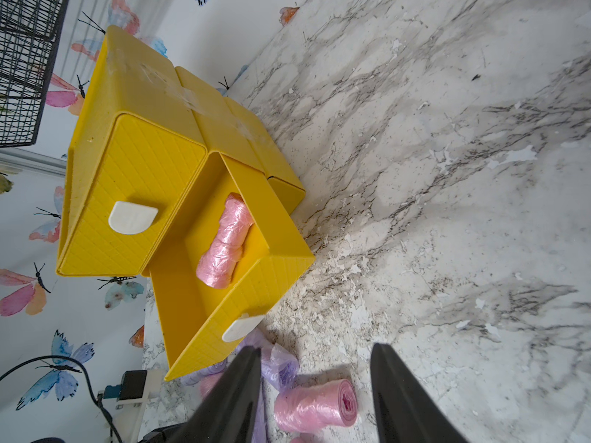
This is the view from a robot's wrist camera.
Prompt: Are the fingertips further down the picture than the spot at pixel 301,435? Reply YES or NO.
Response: NO.

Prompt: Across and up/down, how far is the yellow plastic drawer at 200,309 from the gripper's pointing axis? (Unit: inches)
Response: Move 5.4 in left and 5.7 in down.

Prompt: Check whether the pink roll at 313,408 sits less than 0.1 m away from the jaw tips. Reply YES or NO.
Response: NO

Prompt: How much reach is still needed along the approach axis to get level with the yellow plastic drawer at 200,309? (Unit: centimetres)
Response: 16.6 cm or so.

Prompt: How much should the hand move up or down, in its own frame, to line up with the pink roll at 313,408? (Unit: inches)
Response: Go 7.6 in down.

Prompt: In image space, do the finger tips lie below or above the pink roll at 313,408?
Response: In the frame, the finger tips are above the pink roll at 313,408.

